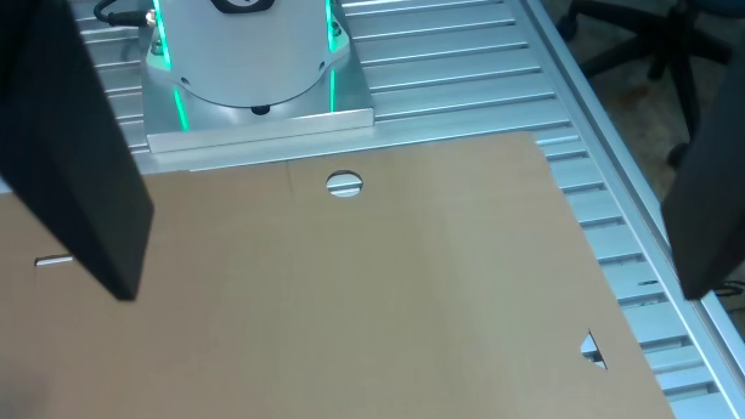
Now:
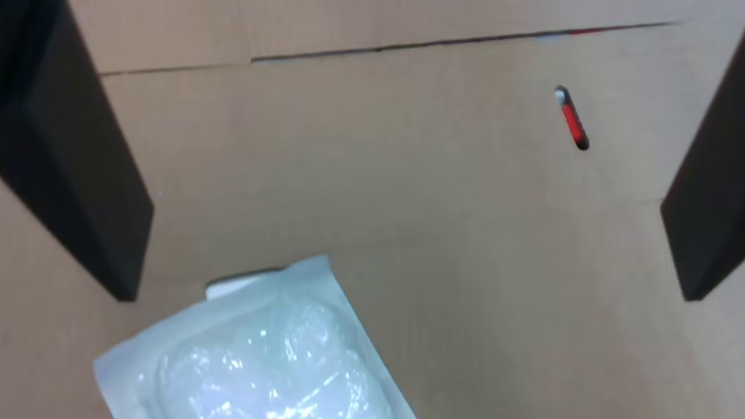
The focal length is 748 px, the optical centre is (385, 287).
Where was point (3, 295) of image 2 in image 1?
out of view
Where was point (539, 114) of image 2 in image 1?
out of view
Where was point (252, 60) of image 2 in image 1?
out of view
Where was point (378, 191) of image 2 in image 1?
out of view
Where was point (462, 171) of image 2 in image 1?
out of view
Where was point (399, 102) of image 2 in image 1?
out of view
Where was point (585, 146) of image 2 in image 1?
out of view
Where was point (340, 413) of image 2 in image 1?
out of view
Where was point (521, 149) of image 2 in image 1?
out of view
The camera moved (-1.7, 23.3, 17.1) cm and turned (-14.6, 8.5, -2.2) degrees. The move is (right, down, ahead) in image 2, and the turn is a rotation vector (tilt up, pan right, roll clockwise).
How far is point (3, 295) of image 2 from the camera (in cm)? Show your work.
In image 1: out of view, so can't triangulate
Depth ≈ 21.2 cm
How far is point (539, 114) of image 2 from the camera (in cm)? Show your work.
In image 1: out of view, so can't triangulate
Depth ≈ 27.1 cm
